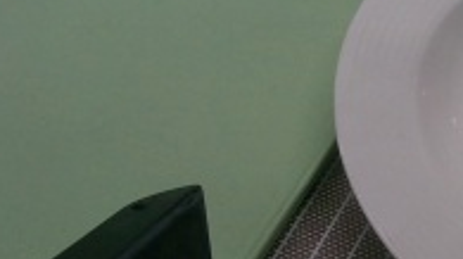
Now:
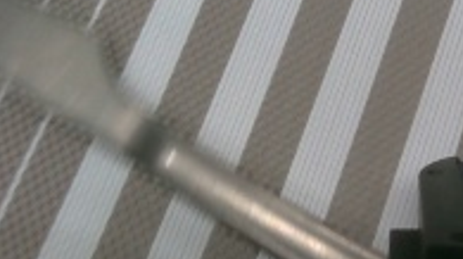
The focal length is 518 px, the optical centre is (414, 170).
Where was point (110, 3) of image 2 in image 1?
out of view
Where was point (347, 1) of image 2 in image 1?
out of view
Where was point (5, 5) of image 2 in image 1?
out of view
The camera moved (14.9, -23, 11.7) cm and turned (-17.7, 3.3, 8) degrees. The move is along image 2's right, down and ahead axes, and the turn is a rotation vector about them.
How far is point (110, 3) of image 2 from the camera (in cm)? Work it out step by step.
In image 1: out of view, so can't triangulate
Depth by eye ~ 12.2 cm
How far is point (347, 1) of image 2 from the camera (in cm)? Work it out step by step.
In image 1: out of view, so can't triangulate
Depth by eye ~ 12.1 cm
